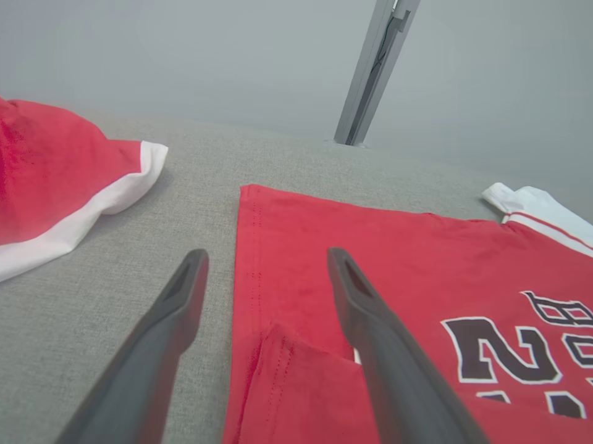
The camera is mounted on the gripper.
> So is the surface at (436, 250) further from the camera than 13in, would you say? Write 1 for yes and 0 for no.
0
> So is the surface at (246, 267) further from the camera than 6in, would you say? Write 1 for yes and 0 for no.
1
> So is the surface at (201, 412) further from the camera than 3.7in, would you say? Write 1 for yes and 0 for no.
1
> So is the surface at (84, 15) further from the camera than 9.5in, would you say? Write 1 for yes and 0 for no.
1
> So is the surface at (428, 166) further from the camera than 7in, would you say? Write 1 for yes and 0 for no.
1
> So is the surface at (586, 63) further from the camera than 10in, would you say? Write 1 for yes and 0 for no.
1
